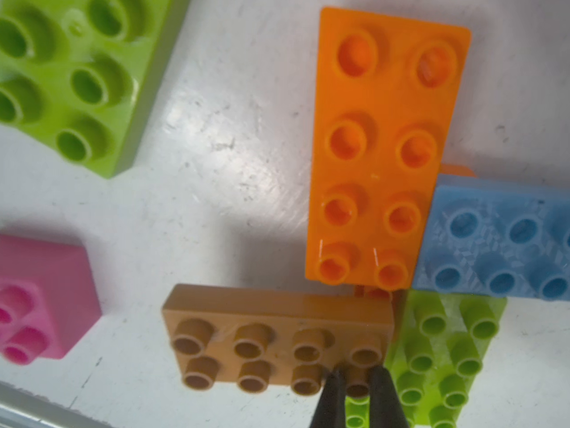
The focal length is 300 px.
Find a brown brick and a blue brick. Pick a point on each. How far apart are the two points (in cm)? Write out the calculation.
Brown brick: at (278, 340), depth ~ 9.1 cm
Blue brick: at (538, 252), depth ~ 8.7 cm
Difference across the image ~ 8.0 cm
Depth difference = 9.1 - 8.7 = 0.4 cm
Straight-line distance = sqrt(difference across the image**2 + depth difference**2) = sqrt(8.0**2 + 0.4**2) = 8.0 cm
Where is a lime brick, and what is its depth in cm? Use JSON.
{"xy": [450, 359], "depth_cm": 10.2}
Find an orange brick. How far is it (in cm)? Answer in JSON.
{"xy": [386, 151], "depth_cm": 7.7}
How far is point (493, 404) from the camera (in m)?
0.147
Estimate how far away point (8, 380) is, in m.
0.134
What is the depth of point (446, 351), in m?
0.102
